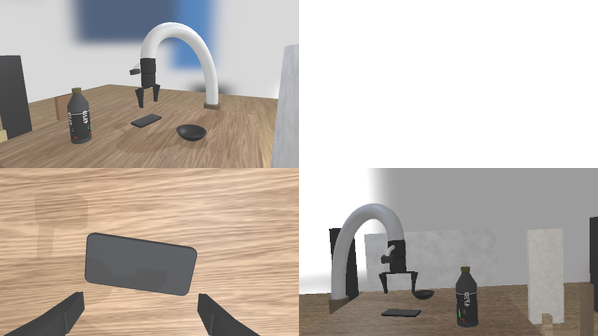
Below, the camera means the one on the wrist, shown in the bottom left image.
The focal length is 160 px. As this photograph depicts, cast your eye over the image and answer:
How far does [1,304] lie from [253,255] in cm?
36.0

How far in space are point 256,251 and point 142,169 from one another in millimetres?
179

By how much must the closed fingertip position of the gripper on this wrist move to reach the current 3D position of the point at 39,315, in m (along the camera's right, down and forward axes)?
(-0.154, 0.050, 0.093)

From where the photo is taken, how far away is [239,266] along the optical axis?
0.215m

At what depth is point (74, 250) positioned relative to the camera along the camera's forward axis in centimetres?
21.1

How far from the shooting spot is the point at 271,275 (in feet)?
0.713

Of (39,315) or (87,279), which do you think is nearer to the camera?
(87,279)

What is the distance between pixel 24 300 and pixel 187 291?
0.761ft

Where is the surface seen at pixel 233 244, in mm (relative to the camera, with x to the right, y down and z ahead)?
(109, -9, 208)

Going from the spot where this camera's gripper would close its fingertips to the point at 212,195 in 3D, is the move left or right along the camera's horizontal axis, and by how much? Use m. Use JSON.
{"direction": "right", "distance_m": 0.084}

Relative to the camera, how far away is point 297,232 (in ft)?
0.667

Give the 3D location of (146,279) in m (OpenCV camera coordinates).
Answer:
(-0.003, 0.036, 0.211)

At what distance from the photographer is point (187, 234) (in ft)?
0.673

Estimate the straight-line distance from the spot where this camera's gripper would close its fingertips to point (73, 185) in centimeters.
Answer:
15.8

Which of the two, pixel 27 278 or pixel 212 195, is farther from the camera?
pixel 27 278

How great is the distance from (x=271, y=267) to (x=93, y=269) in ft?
0.778

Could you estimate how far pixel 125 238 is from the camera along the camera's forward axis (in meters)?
0.199

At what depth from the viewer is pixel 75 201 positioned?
0.197m

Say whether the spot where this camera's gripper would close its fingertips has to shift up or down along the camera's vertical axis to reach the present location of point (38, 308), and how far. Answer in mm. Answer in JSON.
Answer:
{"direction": "down", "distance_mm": 38}

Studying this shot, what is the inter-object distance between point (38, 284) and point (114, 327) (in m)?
0.124

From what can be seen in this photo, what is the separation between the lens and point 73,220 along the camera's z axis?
0.202 metres

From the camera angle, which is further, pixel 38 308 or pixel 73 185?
pixel 38 308

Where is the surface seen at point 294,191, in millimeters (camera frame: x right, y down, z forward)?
(175, -72, 192)

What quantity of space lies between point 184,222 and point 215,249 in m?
0.055

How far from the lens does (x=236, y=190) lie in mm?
192
